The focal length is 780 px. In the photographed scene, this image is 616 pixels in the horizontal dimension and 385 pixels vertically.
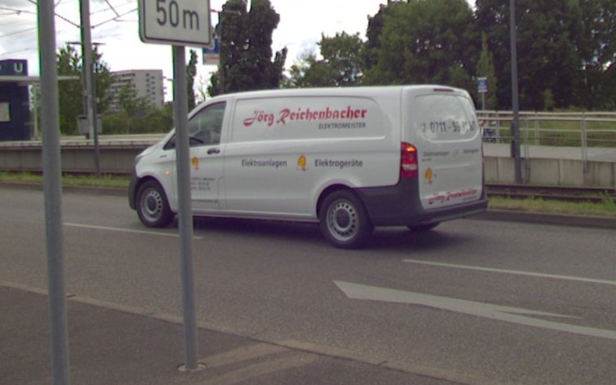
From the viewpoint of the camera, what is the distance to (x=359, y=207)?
28.9ft

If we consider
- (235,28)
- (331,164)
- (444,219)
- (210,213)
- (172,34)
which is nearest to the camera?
(172,34)

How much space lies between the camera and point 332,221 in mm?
9170

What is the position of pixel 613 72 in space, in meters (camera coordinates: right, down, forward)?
(17.61, -6.69, 44.12)

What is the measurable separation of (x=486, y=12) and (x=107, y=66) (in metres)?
26.0

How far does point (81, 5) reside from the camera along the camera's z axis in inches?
1214

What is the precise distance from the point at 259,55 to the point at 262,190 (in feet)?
160

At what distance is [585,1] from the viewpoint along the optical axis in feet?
146

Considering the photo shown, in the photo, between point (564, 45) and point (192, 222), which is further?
point (564, 45)

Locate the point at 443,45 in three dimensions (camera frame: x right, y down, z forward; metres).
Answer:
(7.62, -8.01, 43.04)

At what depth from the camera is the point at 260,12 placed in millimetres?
56442

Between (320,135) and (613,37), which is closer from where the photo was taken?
(320,135)

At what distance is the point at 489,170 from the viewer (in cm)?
814

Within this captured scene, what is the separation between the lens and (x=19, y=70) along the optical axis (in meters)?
34.4

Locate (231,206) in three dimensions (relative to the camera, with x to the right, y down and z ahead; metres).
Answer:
(-0.97, 0.16, 10.14)

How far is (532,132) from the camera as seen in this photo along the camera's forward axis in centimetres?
902

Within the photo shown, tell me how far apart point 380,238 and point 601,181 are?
10.00m

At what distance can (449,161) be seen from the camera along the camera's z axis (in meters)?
8.05

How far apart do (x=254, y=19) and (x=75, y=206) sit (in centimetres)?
4455

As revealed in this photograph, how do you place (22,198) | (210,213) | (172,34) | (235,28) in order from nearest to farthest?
(172,34) < (210,213) < (22,198) < (235,28)

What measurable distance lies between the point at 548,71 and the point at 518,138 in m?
36.3

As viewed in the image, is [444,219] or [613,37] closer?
[444,219]

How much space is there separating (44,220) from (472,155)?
7.63m
